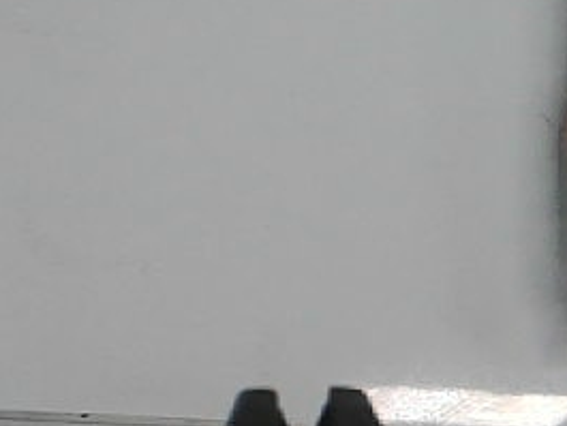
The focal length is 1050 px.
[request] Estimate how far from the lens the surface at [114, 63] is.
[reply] About 13.7 inches.
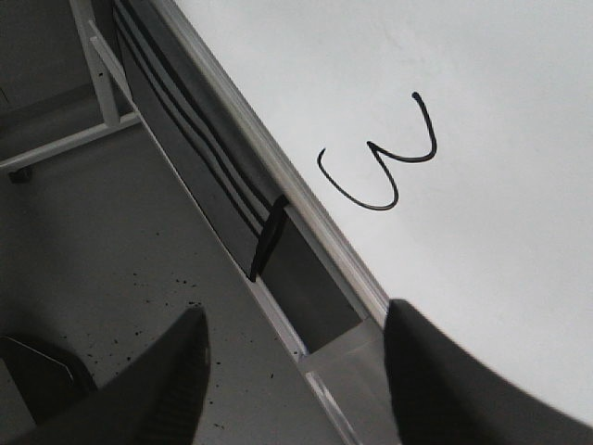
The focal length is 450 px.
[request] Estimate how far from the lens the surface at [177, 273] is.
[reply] About 44.6 inches.
